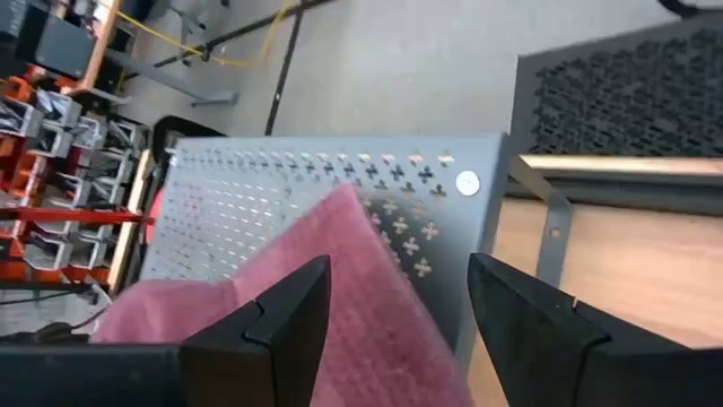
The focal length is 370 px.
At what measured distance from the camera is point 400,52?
1.544m

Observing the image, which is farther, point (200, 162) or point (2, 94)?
point (2, 94)

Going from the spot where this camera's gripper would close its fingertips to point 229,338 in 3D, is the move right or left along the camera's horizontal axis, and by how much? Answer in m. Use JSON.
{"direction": "left", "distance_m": 0.032}

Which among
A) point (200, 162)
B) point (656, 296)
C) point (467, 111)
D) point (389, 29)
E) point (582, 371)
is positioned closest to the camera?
point (582, 371)

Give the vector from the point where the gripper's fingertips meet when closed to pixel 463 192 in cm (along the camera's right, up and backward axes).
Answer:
(3.0, 2.4, -3.9)

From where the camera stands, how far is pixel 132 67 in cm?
229.0

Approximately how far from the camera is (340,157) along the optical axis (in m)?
0.197

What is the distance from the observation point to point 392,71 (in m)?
1.554

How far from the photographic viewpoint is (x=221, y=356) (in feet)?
0.137

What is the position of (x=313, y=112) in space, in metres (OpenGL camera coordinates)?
(-0.251, 0.476, -1.854)

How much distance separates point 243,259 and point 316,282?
17.0 cm

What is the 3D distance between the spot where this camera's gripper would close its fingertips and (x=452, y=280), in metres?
0.042

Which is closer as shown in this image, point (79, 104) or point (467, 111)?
point (467, 111)

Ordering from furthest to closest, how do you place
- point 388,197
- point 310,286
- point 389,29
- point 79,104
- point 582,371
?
1. point 79,104
2. point 389,29
3. point 388,197
4. point 310,286
5. point 582,371

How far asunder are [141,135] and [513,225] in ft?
7.819

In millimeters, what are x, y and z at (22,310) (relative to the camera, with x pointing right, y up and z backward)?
(-2125, -648, -2253)

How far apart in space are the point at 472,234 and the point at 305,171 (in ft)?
0.360

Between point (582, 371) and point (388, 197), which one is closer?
point (582, 371)

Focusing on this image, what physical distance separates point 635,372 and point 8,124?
2.427 meters

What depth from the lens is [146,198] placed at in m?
0.711

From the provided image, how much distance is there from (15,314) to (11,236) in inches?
29.84

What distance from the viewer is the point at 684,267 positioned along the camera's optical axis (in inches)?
8.11

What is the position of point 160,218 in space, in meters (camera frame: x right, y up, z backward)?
(-0.188, -0.012, -0.339)

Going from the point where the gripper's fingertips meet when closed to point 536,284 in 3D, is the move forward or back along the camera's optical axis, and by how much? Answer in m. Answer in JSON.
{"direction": "back", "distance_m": 0.028}

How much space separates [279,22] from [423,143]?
8.060 feet

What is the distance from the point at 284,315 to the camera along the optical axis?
2.62 inches

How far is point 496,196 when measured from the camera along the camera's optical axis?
0.471ft
